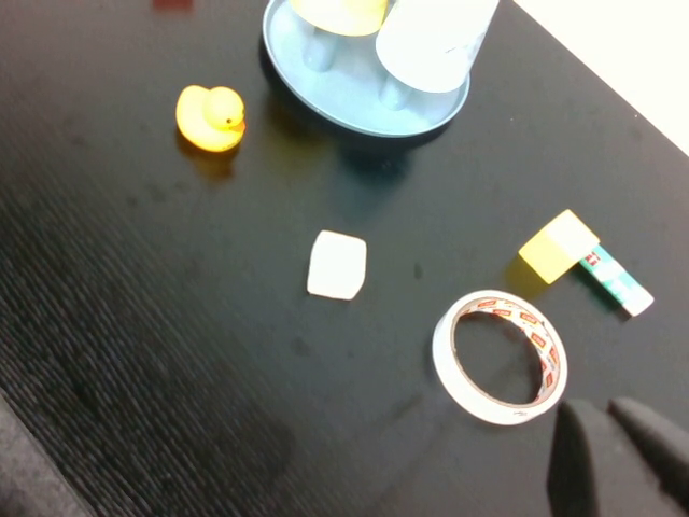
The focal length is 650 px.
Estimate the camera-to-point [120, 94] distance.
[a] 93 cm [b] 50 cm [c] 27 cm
[b] 50 cm
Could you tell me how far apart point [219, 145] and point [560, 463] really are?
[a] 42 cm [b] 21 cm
[a] 42 cm
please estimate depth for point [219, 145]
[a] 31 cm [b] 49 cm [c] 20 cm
[b] 49 cm
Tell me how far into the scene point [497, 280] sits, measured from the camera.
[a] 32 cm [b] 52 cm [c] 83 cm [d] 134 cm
[b] 52 cm
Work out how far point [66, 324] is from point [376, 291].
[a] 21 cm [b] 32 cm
[a] 21 cm
